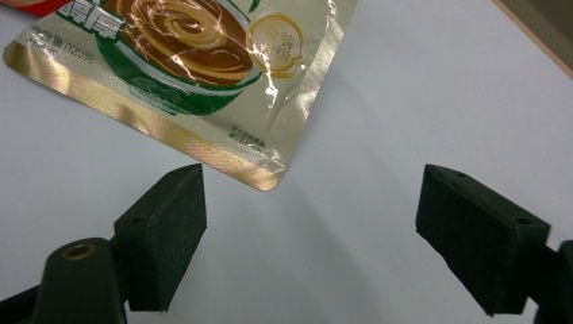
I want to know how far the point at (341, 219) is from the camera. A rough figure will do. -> About 139 millimeters.
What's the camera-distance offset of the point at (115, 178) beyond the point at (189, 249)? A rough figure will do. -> Roughly 33 millimeters.
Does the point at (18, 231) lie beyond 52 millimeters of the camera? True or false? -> true
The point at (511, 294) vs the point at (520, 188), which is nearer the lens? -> That's the point at (511, 294).
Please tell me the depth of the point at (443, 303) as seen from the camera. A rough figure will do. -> Its depth is about 138 millimeters.
